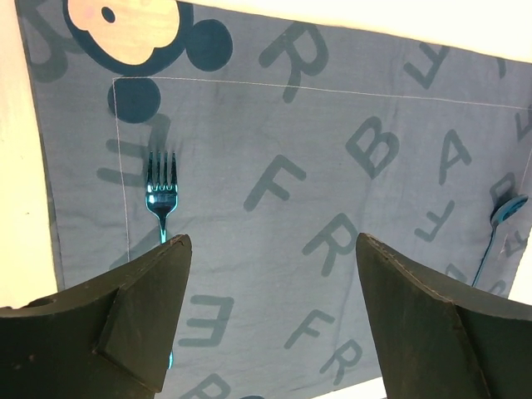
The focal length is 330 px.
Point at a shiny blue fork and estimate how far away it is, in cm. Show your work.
Pixel: (161, 194)
Opposite edges: (145, 197), (178, 197)
Apparent size = 178 - 145 = 33 px
Real size ≈ 2.4 cm
Depth = focal length * real size / apparent size = 330 * 2.4 / 33 = 24.0 cm
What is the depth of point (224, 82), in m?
0.245
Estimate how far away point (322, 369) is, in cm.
39.2
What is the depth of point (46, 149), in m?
0.217
